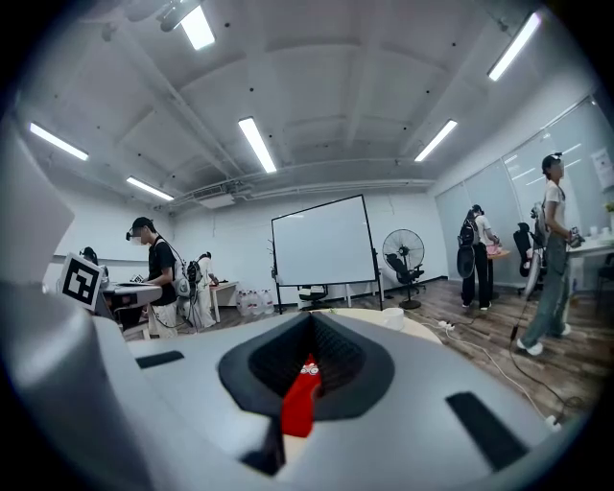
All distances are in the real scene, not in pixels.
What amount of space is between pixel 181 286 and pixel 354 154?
4.401 m

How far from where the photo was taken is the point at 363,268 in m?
1.390

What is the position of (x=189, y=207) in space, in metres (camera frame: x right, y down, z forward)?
(-3.990, -1.117, 3.811)

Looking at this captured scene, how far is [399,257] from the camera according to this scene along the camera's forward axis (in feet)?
9.579

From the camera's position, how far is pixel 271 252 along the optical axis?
3528 mm

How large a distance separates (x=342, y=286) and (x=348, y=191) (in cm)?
247.0

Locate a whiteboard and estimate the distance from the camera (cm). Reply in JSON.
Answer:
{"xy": [325, 242], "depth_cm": 156.3}

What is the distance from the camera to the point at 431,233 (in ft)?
11.209

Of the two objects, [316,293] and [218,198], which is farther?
[218,198]

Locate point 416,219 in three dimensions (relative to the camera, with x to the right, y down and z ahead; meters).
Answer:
(2.926, -0.636, 3.500)

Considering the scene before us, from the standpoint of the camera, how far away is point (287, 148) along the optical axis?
3.011 meters

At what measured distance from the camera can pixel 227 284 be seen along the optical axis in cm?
306.4

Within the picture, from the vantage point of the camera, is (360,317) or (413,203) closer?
(360,317)

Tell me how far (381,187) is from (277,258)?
3135mm

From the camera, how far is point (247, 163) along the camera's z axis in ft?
10.158

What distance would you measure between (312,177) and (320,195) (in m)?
0.525

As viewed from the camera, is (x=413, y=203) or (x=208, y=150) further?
(x=413, y=203)

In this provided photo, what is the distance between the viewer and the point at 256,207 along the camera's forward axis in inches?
146.83
